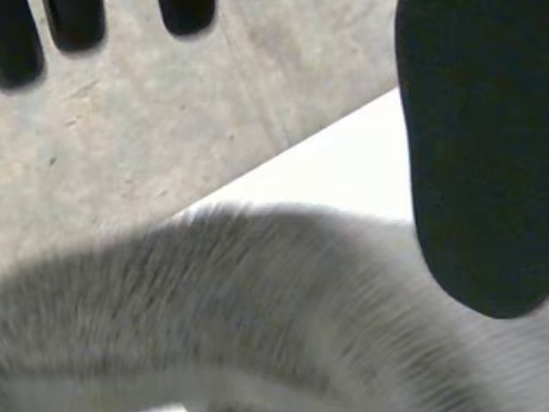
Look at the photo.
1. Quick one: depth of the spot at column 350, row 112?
The spot at column 350, row 112 sits about 69.6 cm away.
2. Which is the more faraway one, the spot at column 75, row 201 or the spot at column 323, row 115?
The spot at column 323, row 115, I'd say.
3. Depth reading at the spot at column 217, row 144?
63.7 cm from the camera.
